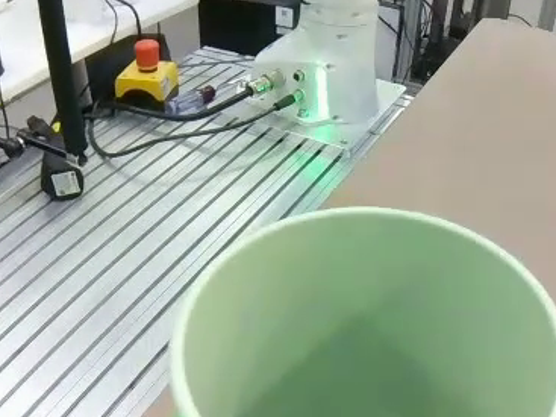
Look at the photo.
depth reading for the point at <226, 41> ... 229 centimetres.
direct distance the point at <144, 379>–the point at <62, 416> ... 8 centimetres.
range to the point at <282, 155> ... 72 centimetres.
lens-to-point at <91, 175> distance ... 70 centimetres.
